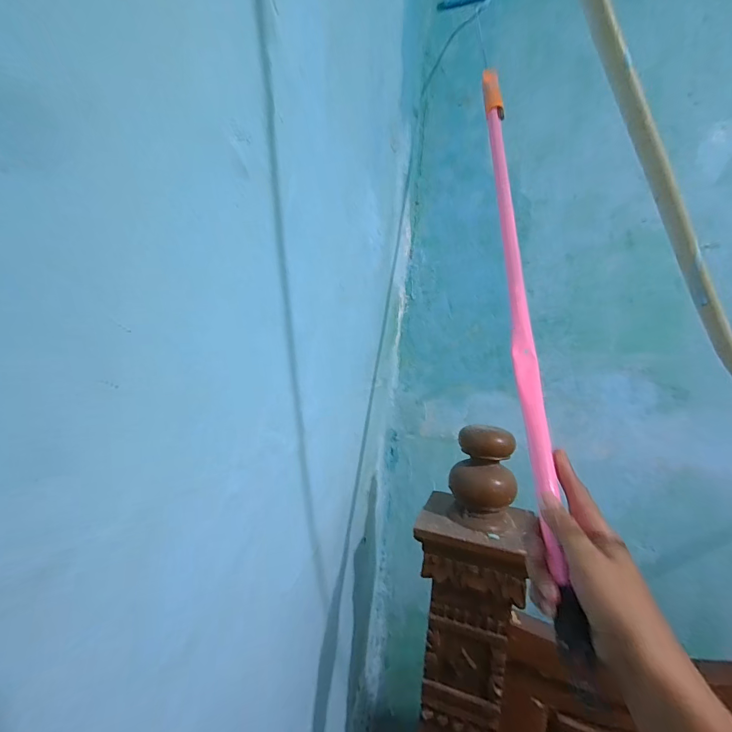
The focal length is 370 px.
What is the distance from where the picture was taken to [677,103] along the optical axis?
0.811 m

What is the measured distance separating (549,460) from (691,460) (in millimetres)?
759

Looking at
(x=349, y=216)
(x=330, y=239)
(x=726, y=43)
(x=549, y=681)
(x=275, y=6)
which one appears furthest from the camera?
(x=726, y=43)

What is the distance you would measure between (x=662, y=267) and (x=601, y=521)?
30.72 inches

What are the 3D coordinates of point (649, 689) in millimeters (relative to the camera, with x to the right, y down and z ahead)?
(190, 217, 246)

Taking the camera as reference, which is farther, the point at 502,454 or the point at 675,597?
the point at 675,597

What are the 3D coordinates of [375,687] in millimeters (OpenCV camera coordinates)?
(26, 857, 980)

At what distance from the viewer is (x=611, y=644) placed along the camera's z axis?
0.260m

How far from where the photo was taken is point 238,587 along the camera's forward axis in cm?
22.1

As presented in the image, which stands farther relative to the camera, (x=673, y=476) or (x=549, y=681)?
(x=673, y=476)

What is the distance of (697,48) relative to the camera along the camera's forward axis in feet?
2.600

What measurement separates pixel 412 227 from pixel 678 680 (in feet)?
3.023

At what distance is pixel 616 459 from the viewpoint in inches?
34.69

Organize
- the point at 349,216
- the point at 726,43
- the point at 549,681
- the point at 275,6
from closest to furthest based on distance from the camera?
the point at 275,6 < the point at 349,216 < the point at 549,681 < the point at 726,43

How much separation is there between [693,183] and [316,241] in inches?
36.32

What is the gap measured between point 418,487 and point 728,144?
103.7cm

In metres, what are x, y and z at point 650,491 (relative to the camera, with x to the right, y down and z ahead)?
(0.670, 0.296, 0.865)

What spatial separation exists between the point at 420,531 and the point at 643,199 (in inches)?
35.12

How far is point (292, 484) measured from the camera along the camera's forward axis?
0.295m

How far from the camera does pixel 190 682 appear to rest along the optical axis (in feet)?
0.592

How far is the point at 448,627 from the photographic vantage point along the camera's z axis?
0.546 metres

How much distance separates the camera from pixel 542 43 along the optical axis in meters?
0.914

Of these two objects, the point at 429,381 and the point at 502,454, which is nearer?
the point at 502,454
